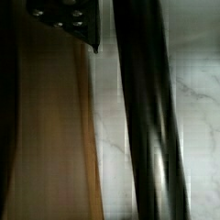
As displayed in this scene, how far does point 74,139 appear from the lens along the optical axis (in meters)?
0.17

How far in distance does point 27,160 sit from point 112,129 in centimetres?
10.0

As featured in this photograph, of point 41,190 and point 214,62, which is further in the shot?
point 214,62

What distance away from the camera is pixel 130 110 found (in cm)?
12.2

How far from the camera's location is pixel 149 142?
0.12 meters

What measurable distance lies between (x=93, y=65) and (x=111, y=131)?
5.1cm

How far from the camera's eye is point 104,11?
21.3 cm

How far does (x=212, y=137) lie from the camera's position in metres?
0.19

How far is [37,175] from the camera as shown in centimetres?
12.0

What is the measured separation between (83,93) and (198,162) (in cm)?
9.1

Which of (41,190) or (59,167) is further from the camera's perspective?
(59,167)

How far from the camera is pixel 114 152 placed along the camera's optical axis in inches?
8.06

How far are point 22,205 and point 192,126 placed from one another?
0.13m

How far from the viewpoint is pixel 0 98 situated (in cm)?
9.8

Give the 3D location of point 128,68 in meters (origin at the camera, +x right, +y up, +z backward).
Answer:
(0.008, 0.018, -0.123)

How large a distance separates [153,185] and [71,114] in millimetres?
73

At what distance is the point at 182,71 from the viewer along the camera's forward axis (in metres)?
0.20

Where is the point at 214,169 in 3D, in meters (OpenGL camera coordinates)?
(0.070, -0.039, -0.189)

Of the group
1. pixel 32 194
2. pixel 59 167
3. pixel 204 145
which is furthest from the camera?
pixel 204 145

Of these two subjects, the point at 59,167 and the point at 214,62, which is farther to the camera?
the point at 214,62

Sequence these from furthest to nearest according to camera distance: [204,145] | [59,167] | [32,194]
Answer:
[204,145], [59,167], [32,194]

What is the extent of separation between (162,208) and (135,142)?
2.8cm

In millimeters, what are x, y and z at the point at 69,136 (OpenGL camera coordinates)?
(-23, -15, -161)
